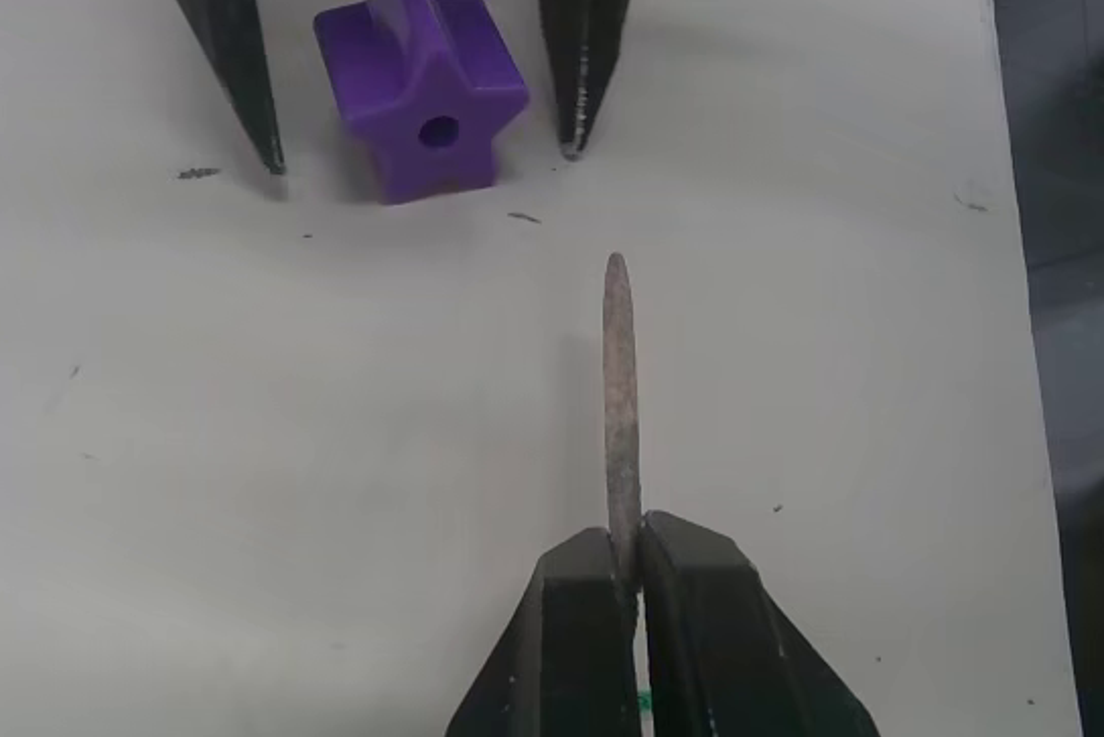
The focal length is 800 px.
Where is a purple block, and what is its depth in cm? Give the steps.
Position in the image: (427, 82)
Edge pixels: (345, 125), (508, 54)
Apparent span = √((508 − 345)² + (125 − 54)²) = 178 px
Actual span ≈ 3.1 cm
Distance from the camera = focal length × actual span / apparent span = 800 × 3.1 / 178 = 13.9 cm
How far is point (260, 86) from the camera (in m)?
0.13
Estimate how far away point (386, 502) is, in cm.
12.3
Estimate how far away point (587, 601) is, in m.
0.07
